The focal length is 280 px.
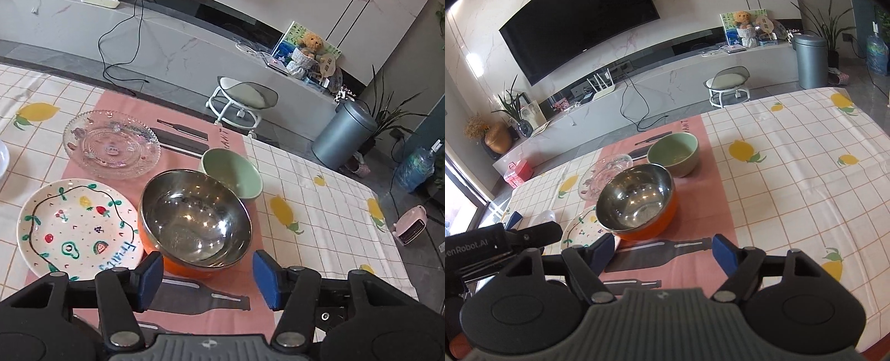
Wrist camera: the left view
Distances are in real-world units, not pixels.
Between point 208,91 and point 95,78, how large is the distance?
606 millimetres

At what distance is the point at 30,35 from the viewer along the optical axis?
111.3cm

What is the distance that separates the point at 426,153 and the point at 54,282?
2.75 m

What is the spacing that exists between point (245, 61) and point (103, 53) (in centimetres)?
75.1

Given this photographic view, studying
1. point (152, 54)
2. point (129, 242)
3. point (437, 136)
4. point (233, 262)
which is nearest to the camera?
point (233, 262)

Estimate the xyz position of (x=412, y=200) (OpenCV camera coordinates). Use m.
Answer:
(1.735, 0.162, 2.160)

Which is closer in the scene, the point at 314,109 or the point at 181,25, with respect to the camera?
the point at 181,25

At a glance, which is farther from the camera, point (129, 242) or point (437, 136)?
point (437, 136)

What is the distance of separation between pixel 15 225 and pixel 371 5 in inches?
77.92

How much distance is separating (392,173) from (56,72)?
2.60m

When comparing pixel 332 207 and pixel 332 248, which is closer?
pixel 332 248

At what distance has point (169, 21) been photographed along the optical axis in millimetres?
1301

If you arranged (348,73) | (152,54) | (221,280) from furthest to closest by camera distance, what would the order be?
(348,73), (152,54), (221,280)

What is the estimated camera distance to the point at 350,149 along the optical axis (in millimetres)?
1553

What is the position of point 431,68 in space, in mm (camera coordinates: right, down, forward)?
(1661, -896, 1651)

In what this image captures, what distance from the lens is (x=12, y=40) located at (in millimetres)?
1098

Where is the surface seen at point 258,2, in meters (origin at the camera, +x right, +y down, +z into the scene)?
(0.216, -1.011, 1.369)

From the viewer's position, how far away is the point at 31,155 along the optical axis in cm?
31.5

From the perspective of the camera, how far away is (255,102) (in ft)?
4.13

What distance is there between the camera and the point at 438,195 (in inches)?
89.30

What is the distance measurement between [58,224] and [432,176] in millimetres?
2983

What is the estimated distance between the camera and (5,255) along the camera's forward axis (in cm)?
21.9

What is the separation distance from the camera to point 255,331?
29.7cm
